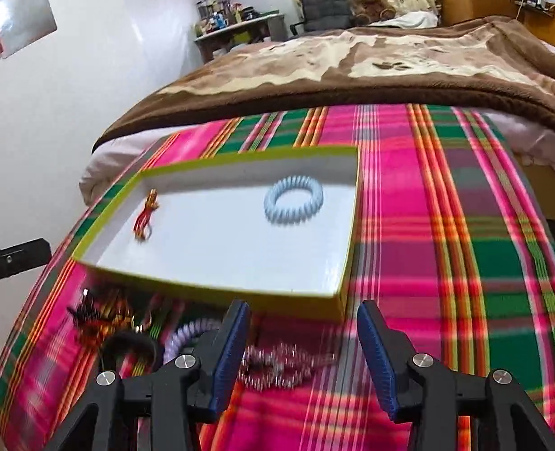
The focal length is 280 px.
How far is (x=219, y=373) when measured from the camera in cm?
7.3

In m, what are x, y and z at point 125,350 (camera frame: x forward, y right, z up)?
(0.180, -0.122, -0.096)

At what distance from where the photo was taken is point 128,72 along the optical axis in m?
1.50

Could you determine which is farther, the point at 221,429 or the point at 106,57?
the point at 106,57

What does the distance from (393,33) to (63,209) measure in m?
2.06

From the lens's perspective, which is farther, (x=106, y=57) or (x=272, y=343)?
(x=106, y=57)

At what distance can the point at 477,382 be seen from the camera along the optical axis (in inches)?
2.31

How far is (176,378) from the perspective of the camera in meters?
0.07

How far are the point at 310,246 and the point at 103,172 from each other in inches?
29.89

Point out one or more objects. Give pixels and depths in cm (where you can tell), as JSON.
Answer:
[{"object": "plaid cloth", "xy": [462, 251], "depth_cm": 16.2}, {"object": "pale blue spiral hair tie", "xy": [294, 199]}, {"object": "red corded ornament", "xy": [146, 216], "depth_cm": 29.4}, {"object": "brown blanket", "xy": [392, 66], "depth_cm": 72.6}, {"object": "silvery beaded bracelet", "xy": [281, 365]}, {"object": "lilac spiral tie", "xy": [183, 335]}]

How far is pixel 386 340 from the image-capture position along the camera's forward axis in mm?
83

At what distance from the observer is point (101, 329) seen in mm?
190

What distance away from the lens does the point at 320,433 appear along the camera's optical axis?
0.372ft

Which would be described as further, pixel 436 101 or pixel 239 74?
pixel 239 74

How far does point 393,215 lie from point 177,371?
188mm

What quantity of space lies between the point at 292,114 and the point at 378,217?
0.25 m

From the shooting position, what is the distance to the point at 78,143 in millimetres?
1244

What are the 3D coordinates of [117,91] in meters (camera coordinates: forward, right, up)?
(1.445, -1.058, 0.880)
